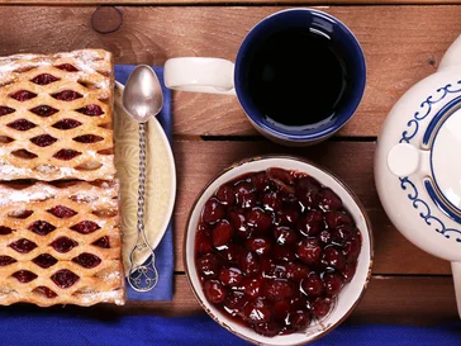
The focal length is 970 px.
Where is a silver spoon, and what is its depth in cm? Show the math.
Position in the image: (143, 112)
Edge pixels: (143, 66), (143, 289)
Apparent size = 289 - 66 = 223 px
Physical size ~ 14.6 cm
Depth = focal length * physical size / apparent size = 970 * 14.6 / 223 = 63.5 cm
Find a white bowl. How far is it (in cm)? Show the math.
Position in the image: (343, 295)
Edge pixels: (247, 161), (321, 336)
Apparent size = sqrt((321 - 247)**2 + (336 - 161)**2) = 190 px
Physical size ~ 11.6 cm
Depth = focal length * physical size / apparent size = 970 * 11.6 / 190 = 59.2 cm
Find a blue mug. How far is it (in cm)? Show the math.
Position in the image: (284, 75)
Edge pixels: (165, 75), (365, 75)
Apparent size = 365 - 165 = 200 px
Physical size ~ 12.1 cm
Depth = focal length * physical size / apparent size = 970 * 12.1 / 200 = 58.7 cm
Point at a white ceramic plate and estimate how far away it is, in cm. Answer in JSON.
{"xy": [123, 169], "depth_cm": 64.0}
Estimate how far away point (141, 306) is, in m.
0.661
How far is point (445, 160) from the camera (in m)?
0.526
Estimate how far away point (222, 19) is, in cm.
65.3
